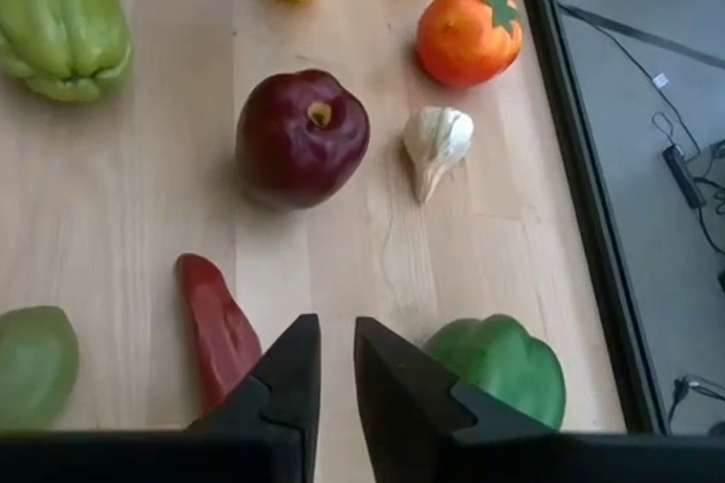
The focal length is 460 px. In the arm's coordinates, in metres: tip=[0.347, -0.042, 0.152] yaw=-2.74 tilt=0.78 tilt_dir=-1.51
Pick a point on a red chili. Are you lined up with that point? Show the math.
Red chili: at (218, 331)
Spot straight below the gripper: (225, 388)
Error right in the picture ≈ -0.010 m
Error up in the picture ≈ 0.025 m
Picture right, in the arm's axes = (cos(yaw), sin(yaw)) = (cos(-2.74), sin(-2.74)) = (-0.920, -0.391)
Picture up, in the arm's axes = (-sin(yaw), cos(yaw)) = (0.391, -0.920)
Move = error right × picture right + error up × picture up = -0.010 × (-0.920, -0.391) + 0.025 × (0.391, -0.920) = (0.019, -0.019) m
New position = tip + move = (0.347, -0.042) + (0.019, -0.019) = (0.366, -0.061) m
Distance to move = √(0.019² + (-0.019)²) = 0.027 m
Lined up (within 0.02 m)? 0.027 ≥ 0.02, so no
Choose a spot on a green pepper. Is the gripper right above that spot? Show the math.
Green pepper: at (498, 368)
Spot straight below the gripper: (225, 388)
Error right in the picture ≈ 0.131 m
Error up in the picture ≈ 0.009 m
Picture right, in the arm's axes = (cos(yaw), sin(yaw)) = (cos(-2.74), sin(-2.74)) = (-0.920, -0.391)
Picture up, in the arm's axes = (-sin(yaw), cos(yaw)) = (0.391, -0.920)
Move = error right × picture right + error up × picture up = 0.131 × (-0.920, -0.391) + 0.009 × (0.391, -0.920) = (-0.117, -0.060) m
New position = tip + move = (0.347, -0.042) + (-0.117, -0.060) = (0.230, -0.102) m
Distance to move = √((-0.117)² + (-0.060)²) = 0.131 m
Lined up (within 0.02 m)? 0.131 ≥ 0.02, so no
